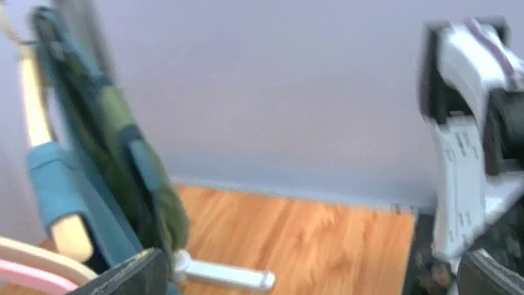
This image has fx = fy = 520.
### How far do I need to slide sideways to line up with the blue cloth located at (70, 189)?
Left by 21.6 centimeters.

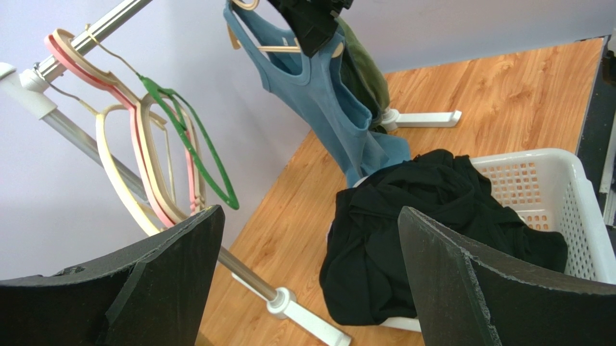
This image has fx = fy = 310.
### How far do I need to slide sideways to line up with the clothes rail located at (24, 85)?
Left by 31.9 centimeters.

